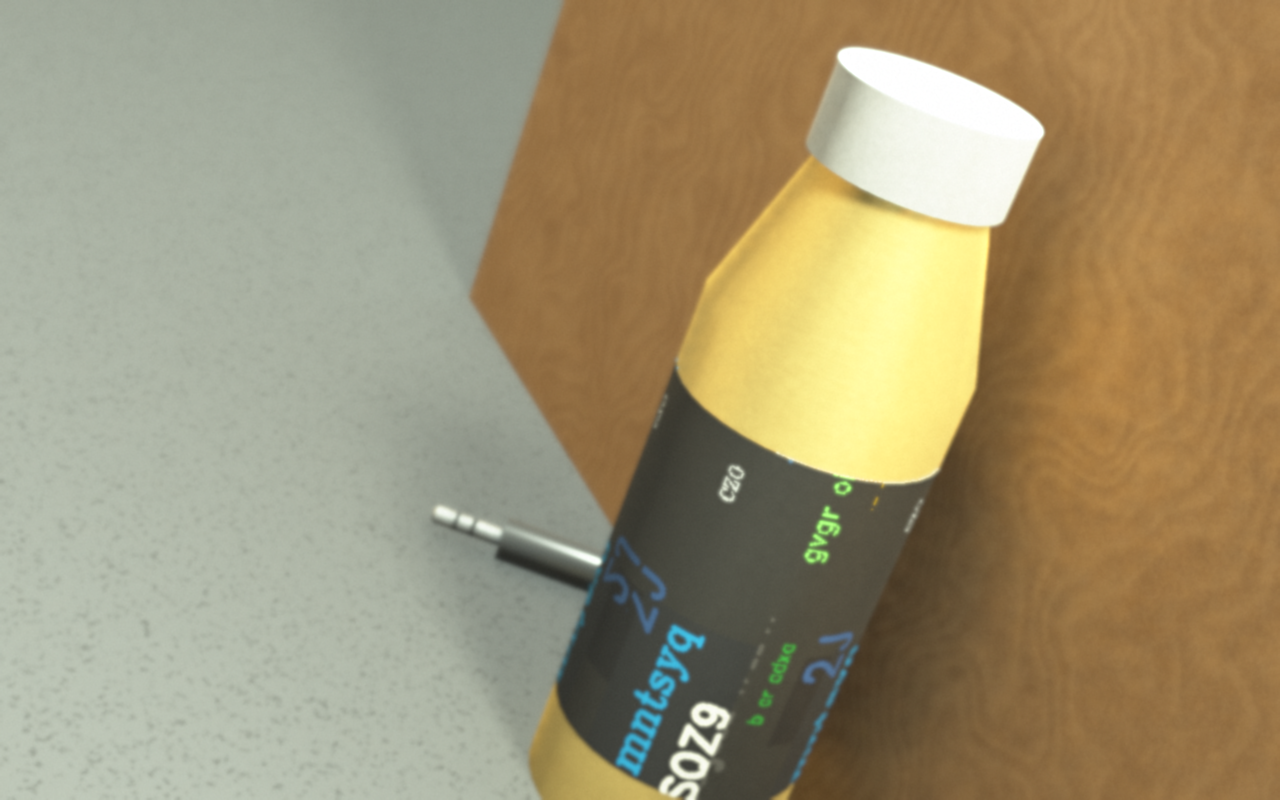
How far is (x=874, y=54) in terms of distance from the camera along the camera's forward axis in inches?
10.13

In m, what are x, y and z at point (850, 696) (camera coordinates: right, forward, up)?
(0.035, 0.295, -0.049)

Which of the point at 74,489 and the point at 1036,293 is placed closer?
the point at 1036,293

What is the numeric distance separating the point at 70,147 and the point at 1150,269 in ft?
1.01

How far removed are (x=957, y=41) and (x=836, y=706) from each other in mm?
110

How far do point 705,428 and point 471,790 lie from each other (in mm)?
73

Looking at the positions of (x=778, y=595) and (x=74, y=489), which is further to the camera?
(x=74, y=489)

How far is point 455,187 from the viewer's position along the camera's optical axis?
0.53m

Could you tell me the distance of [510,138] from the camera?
586 millimetres

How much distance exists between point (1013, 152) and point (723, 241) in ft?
0.37

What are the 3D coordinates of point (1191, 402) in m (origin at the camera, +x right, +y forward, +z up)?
(0.072, 0.235, 0.000)

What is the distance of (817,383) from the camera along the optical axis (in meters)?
0.24

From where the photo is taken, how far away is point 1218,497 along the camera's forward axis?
230 millimetres

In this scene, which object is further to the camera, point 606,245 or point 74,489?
point 606,245

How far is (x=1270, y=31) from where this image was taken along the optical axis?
230 millimetres

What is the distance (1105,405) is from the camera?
250 millimetres

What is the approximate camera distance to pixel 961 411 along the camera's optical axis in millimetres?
258

